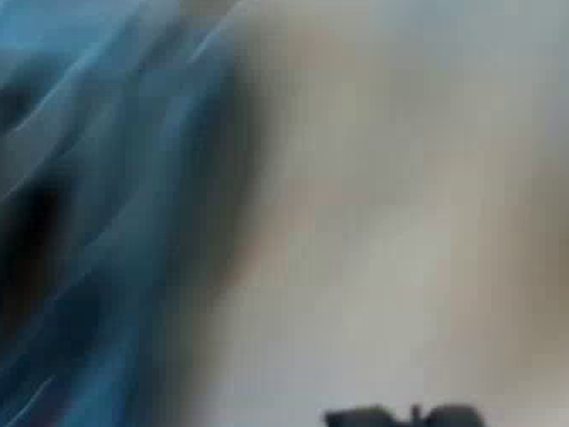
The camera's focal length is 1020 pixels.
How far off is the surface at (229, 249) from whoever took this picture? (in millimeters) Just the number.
356

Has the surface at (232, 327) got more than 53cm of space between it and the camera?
nope

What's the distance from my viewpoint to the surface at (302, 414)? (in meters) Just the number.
0.334

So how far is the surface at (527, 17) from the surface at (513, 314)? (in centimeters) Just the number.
12.0

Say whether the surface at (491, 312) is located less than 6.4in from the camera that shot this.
nope

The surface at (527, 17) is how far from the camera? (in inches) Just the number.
15.3

